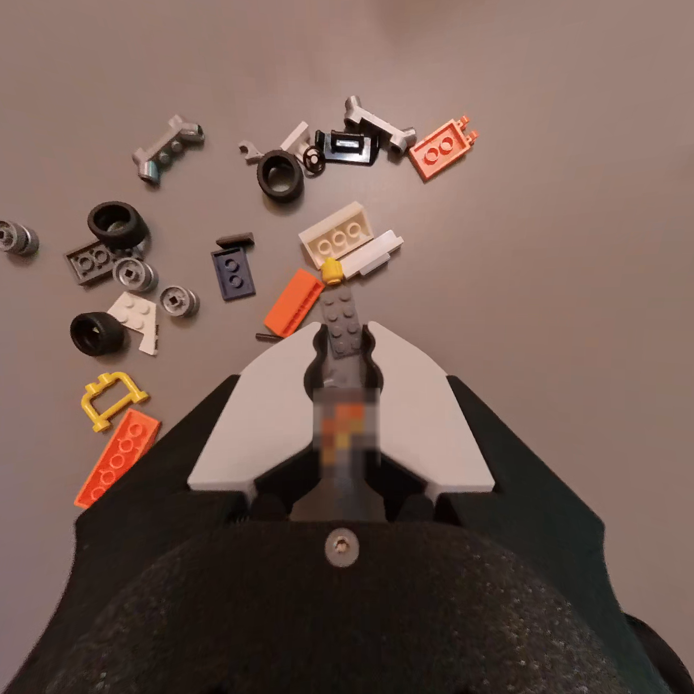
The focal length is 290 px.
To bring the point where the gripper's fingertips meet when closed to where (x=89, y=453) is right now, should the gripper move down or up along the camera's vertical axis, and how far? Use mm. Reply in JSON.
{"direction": "down", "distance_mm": 63}

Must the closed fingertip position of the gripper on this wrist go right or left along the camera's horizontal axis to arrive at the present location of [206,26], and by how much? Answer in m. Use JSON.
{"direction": "left", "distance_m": 0.065}

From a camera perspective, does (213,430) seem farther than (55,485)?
No

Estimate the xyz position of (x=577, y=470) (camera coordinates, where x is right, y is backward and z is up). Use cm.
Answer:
(11.9, -15.1, -6.4)

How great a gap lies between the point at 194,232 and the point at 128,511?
0.421ft

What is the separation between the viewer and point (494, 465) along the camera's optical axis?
6.7 centimetres

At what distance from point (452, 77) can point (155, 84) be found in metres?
0.143

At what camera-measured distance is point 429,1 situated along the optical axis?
13.8 centimetres

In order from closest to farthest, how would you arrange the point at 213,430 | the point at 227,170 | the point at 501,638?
the point at 501,638 < the point at 213,430 < the point at 227,170

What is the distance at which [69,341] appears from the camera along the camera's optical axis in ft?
0.477

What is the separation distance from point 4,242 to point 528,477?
0.223m

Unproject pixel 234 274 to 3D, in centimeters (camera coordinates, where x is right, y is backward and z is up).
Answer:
(-5.5, -14.2, 3.5)

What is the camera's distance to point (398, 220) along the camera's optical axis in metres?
0.144

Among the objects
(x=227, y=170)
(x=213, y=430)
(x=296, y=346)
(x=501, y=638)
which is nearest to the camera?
(x=501, y=638)

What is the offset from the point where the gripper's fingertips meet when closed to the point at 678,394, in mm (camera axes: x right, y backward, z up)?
(170, -5, -33)

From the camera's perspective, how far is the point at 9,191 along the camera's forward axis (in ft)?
0.463

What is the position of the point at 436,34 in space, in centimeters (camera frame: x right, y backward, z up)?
(4.2, -13.9, 14.9)

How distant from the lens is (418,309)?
146mm

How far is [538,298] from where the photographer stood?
0.146 m

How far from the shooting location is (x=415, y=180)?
0.143 metres

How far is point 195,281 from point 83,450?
0.340 feet

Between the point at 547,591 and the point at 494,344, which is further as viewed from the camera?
the point at 494,344

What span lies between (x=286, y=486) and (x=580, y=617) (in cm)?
5.6

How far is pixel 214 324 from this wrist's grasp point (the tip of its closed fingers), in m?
0.065

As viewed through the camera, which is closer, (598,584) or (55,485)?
(598,584)

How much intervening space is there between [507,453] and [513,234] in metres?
0.119

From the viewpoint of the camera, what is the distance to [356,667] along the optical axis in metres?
0.038
